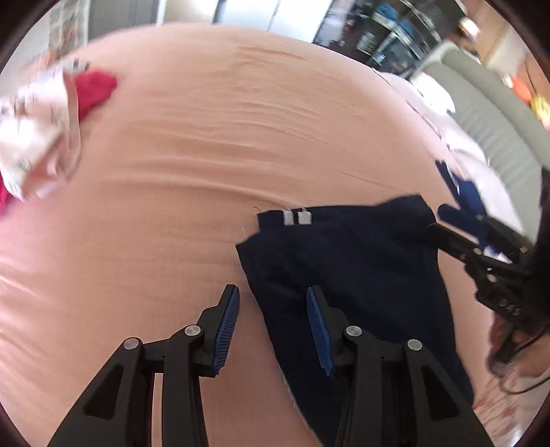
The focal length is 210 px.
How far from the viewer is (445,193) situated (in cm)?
28.8

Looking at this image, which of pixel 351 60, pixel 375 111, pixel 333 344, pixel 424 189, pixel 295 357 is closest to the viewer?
pixel 333 344

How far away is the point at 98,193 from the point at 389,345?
19.6cm

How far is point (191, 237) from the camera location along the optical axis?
0.123 metres

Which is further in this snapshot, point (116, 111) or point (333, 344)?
point (116, 111)

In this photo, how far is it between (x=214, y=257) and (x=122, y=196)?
0.265ft

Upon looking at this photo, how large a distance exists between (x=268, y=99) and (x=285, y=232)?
0.192 m

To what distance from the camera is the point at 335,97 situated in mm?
307

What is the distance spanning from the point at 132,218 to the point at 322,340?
129 mm

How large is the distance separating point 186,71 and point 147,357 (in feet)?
1.112

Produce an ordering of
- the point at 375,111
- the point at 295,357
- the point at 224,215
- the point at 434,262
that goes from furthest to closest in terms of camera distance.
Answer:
1. the point at 375,111
2. the point at 434,262
3. the point at 224,215
4. the point at 295,357

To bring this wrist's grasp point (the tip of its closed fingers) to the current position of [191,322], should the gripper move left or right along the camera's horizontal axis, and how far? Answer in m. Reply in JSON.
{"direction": "left", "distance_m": 0.043}

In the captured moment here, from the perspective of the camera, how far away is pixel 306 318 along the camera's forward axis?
11.8cm

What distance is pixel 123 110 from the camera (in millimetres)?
157

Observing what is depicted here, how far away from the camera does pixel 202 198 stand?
13.8 cm

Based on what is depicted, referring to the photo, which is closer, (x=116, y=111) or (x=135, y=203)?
(x=135, y=203)

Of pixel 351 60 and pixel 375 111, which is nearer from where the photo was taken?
pixel 375 111

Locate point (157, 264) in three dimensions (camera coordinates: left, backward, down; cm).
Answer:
(6.6, -10.9, 1.7)

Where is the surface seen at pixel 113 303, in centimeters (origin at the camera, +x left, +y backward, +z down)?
(9.0, -9.0, 3.9)

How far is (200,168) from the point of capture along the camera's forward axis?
14.9 centimetres

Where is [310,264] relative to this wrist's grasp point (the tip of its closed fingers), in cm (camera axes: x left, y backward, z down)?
(-2.5, -0.5, -1.5)

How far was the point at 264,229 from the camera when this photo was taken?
0.140 metres

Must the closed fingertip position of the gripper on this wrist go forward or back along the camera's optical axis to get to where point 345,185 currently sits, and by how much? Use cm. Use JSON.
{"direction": "forward", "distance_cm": 5.8}

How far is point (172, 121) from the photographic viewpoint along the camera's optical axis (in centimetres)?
16.6

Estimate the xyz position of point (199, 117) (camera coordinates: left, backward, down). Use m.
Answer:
(0.072, -0.178, -0.116)

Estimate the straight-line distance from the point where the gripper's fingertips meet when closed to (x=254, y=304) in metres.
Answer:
0.017

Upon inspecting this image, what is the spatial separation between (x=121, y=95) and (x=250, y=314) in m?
0.283
